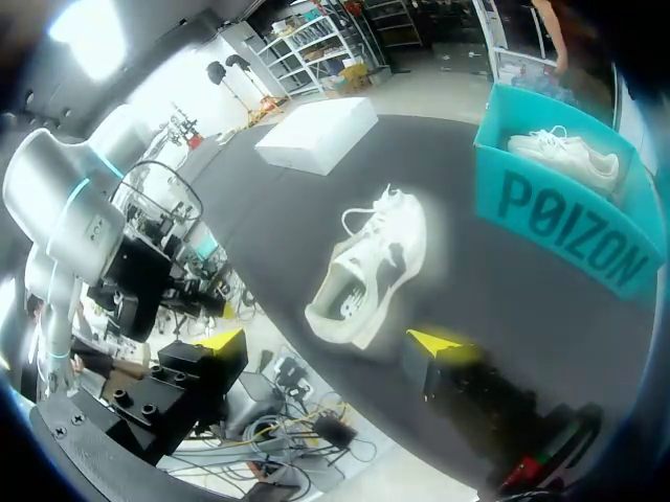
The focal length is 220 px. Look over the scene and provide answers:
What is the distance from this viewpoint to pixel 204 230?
269.6 cm

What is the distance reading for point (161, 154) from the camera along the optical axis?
2834mm

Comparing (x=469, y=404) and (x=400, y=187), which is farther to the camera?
(x=400, y=187)

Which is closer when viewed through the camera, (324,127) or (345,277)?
(345,277)

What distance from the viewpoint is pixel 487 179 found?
0.839 feet

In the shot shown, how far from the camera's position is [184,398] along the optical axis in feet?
0.161

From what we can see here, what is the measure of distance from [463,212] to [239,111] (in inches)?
193.76

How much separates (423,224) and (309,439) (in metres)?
1.087

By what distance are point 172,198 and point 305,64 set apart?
3562mm

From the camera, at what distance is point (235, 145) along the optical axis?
4.352 feet

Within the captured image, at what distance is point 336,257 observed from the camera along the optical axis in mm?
304

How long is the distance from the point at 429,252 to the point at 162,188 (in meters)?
4.485

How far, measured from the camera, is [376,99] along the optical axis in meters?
2.300

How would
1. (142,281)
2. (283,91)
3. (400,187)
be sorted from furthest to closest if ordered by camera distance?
(283,91), (400,187), (142,281)

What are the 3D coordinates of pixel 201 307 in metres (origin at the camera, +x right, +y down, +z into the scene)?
(-0.158, 0.068, 0.239)

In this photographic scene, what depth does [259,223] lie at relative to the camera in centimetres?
64.8

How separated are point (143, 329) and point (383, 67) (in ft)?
12.842

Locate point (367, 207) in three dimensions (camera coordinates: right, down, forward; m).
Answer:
(0.088, -0.101, 0.471)

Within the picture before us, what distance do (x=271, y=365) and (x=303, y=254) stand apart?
0.937 m

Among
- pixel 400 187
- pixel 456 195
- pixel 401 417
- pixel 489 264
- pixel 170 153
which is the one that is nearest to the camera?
pixel 401 417

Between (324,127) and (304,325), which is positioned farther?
(324,127)

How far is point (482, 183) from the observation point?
0.271 metres

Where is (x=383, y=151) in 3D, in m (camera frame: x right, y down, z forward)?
(0.152, -0.278, 0.540)
